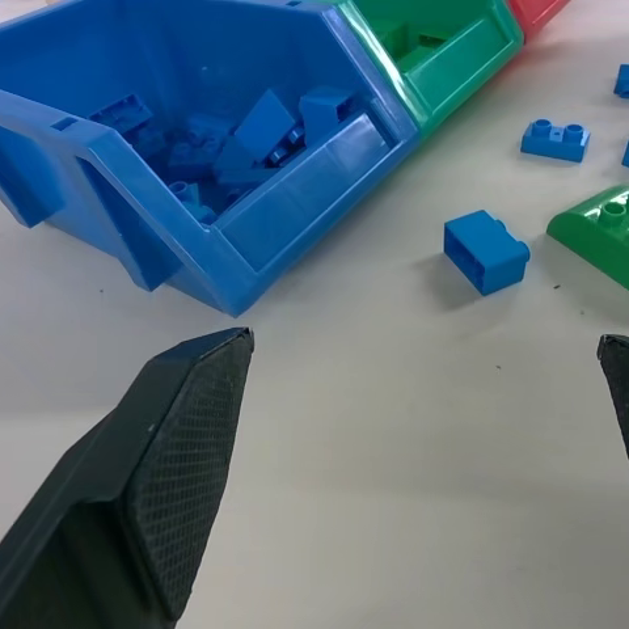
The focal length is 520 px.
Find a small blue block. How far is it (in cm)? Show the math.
Location: (478, 245)
Endpoints: (458, 219), (515, 282)
Apparent size = √((515 - 458)² + (282 - 219)²) = 85 px
Actual size ≈ 3.4 cm
Depth = focal length · actual size / apparent size = 520 · 3.4 / 85 = 20.8 cm
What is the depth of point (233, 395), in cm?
9.1
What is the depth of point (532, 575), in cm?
12.0
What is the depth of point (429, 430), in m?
0.157
